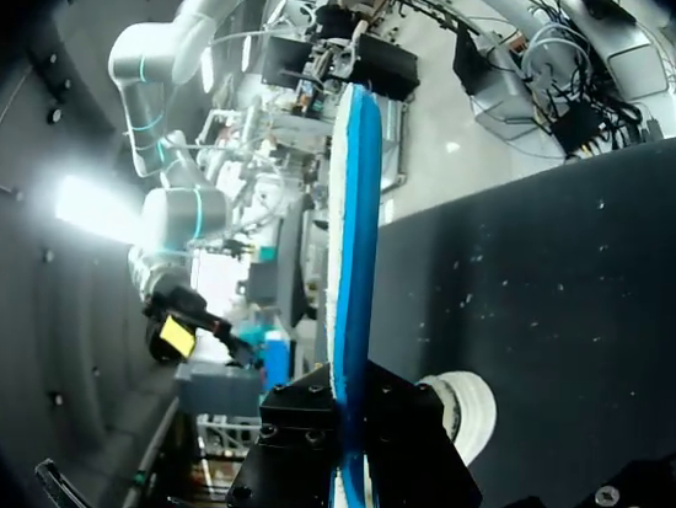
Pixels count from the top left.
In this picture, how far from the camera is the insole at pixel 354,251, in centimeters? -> 7.3
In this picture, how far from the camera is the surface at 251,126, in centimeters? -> 160.8
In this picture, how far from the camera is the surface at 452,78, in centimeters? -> 130.0
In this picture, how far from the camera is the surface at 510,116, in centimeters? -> 66.6
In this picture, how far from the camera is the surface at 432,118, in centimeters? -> 151.1
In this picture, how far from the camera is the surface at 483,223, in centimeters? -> 21.3
